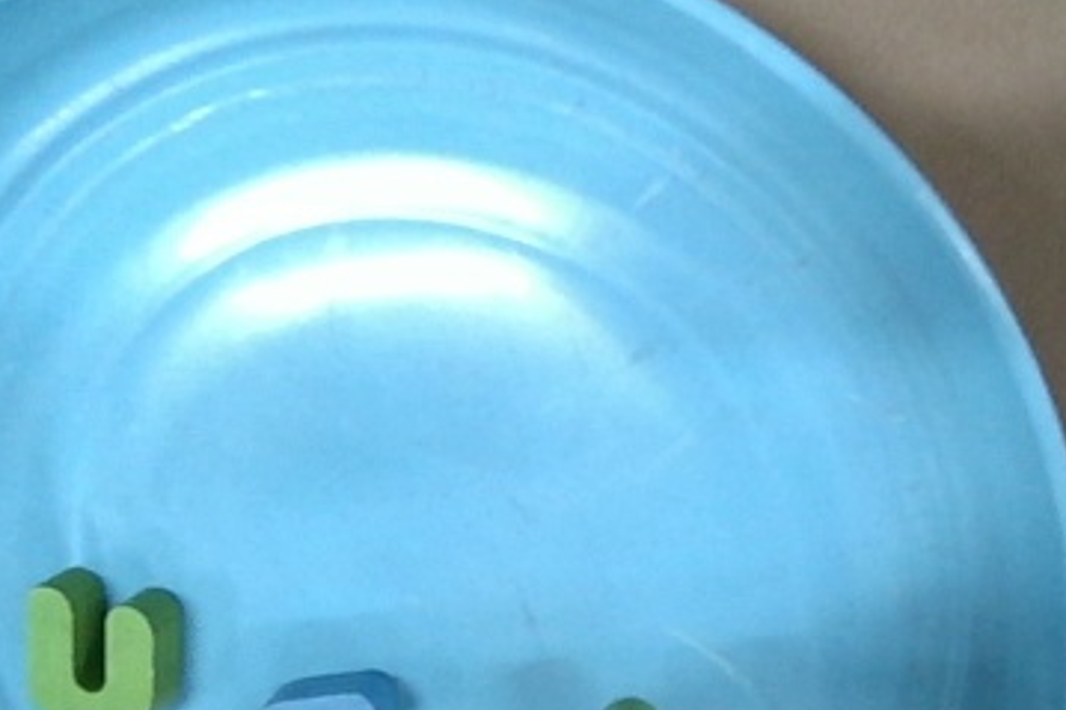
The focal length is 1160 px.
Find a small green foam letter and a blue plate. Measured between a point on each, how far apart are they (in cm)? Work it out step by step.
Small green foam letter: pixel (105, 666), depth: about 18.9 cm
Blue plate: pixel (357, 268), depth: about 17.0 cm
Difference in the image plane: about 7.9 cm
Depth difference = 18.9 - 17.0 = 1.9 cm
Straight-line distance = sqrt(difference in the image plane^2 + depth difference^2) = sqrt(7.9^2 + 1.9^2) = 8.1 cm
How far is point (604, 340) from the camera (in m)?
0.169
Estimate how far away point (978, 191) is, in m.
0.161
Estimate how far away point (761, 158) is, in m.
0.150
